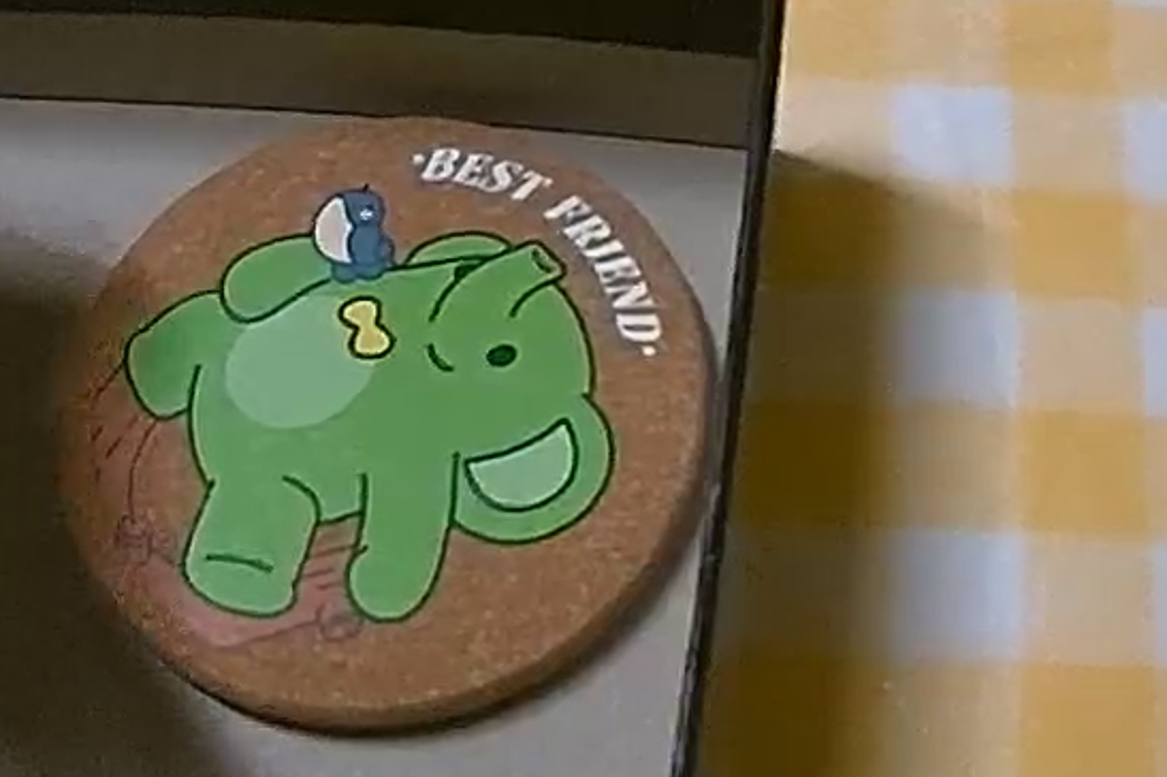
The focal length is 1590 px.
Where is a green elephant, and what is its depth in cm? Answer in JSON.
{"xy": [402, 425], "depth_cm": 22.9}
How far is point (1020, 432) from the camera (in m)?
0.237
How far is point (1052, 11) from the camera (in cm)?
26.7
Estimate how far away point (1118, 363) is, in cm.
24.1
